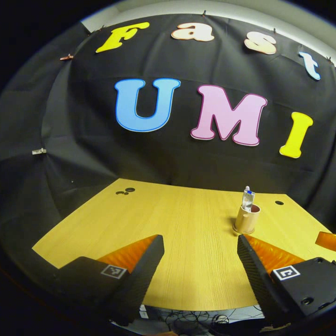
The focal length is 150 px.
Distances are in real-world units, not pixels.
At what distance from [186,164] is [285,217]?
58.6 cm

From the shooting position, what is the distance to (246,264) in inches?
3.63

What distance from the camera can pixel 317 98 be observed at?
0.425 m

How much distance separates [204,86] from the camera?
0.576 m

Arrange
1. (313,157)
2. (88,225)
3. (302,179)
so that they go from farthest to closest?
(302,179)
(313,157)
(88,225)

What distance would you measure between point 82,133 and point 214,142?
0.742 meters

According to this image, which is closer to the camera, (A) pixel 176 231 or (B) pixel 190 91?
(A) pixel 176 231

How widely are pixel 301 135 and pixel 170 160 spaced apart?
2.418ft

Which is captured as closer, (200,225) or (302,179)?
(200,225)

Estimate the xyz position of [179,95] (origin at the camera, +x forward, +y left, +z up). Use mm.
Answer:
(619, -33, 380)

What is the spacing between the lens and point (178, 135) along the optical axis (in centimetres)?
69.7

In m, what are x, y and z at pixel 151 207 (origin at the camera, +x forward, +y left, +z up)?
(0.627, 0.077, -0.191)

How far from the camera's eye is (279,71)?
44.3cm

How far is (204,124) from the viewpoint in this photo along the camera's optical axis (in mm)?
648

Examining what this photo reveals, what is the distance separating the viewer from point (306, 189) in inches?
25.34

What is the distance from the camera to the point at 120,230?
0.469 meters

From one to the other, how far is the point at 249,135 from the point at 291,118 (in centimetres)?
27.1
